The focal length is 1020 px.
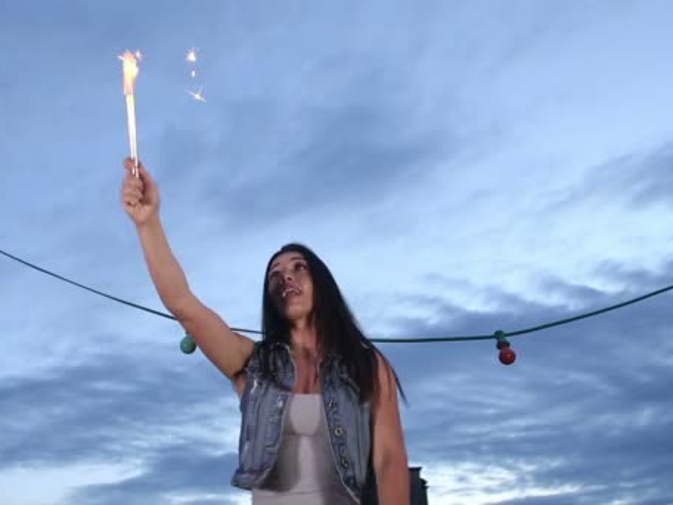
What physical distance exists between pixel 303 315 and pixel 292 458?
59cm

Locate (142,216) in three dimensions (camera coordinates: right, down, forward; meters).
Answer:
(-0.59, -0.11, 3.11)

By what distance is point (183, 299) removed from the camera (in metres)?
3.14

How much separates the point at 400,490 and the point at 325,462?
279 millimetres

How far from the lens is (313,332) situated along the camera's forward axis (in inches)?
140

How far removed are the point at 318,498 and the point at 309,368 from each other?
48 cm

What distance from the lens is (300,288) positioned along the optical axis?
3545mm

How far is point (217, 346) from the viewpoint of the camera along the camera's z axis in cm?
329

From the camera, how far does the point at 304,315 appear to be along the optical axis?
355cm

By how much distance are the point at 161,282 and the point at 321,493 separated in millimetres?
798

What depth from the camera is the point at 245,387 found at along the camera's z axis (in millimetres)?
3300

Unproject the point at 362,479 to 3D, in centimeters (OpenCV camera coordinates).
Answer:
(8, 69, 314)

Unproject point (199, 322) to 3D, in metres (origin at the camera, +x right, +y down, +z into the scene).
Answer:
(-0.43, 0.22, 3.20)

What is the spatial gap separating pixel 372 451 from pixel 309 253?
0.76m

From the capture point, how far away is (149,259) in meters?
3.12

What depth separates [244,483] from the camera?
10.2 ft

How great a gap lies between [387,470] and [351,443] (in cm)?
18

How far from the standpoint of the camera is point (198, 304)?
3.18 m
